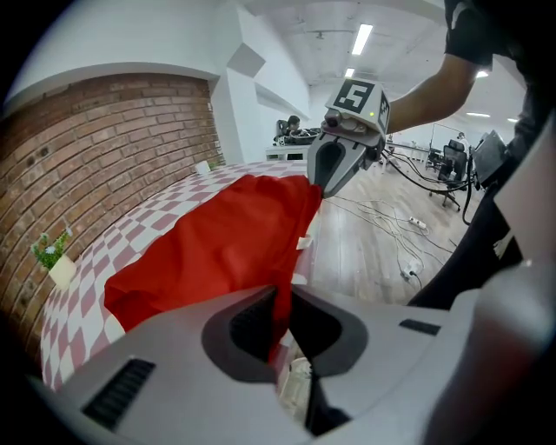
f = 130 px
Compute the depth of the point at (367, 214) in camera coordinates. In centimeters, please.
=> 145.1 centimeters
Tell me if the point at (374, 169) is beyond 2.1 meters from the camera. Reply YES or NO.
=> YES
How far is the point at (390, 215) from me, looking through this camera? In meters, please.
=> 1.380 meters
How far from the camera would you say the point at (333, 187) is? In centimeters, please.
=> 18.4 centimeters
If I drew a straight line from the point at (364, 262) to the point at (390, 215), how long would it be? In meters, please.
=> 0.944 meters
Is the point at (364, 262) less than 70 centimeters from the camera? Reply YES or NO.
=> NO
